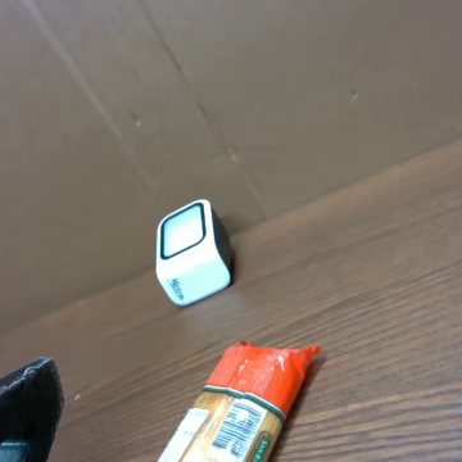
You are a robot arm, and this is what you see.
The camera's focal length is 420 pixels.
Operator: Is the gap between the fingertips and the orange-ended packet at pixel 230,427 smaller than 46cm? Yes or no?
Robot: yes
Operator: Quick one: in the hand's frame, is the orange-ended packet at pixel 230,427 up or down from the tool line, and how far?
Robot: down 17.9cm
